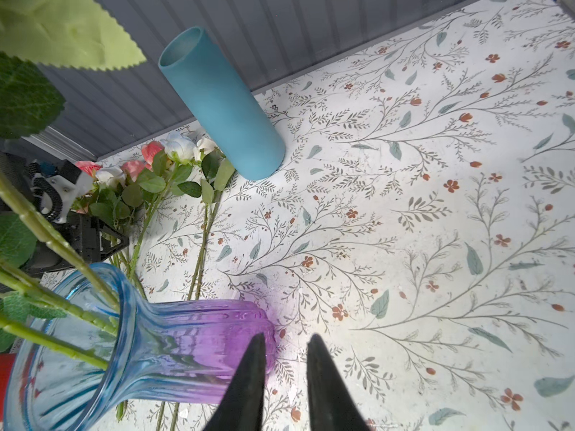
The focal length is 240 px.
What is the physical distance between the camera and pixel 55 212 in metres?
0.325

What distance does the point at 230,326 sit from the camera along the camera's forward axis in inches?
9.60

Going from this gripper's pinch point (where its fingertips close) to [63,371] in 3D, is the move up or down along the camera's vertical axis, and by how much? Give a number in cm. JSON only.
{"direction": "down", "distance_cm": 5.3}

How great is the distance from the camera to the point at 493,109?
327 millimetres

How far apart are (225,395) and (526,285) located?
313 mm

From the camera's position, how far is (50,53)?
0.082m

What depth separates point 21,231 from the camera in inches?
6.29

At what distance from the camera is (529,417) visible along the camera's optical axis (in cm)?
21.2

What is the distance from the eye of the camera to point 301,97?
492 millimetres

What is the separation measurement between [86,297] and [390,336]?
0.945ft

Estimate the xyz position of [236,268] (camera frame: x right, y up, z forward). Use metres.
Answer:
(-0.083, -0.080, 0.389)

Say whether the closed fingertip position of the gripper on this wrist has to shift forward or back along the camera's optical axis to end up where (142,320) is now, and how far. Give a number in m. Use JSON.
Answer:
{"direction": "forward", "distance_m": 0.062}

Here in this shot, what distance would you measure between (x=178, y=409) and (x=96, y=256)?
231 millimetres

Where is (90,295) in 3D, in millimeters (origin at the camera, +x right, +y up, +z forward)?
(-146, -55, 179)

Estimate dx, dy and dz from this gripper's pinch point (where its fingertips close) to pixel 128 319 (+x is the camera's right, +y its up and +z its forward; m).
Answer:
(-0.093, -0.009, 0.049)

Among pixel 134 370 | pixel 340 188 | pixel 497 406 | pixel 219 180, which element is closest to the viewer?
pixel 134 370

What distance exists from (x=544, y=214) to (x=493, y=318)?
12.1 centimetres

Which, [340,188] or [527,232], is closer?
[527,232]

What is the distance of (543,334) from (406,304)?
114 mm

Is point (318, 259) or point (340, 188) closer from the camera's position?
point (318, 259)

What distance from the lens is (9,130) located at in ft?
0.304

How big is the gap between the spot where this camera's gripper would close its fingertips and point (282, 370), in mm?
246

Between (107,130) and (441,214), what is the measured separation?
0.862m

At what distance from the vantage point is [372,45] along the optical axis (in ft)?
1.540

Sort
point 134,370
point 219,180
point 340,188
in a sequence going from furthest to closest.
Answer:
point 219,180, point 340,188, point 134,370

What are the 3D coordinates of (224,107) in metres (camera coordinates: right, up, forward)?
(-0.084, 0.135, 0.319)

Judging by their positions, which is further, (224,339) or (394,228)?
(394,228)
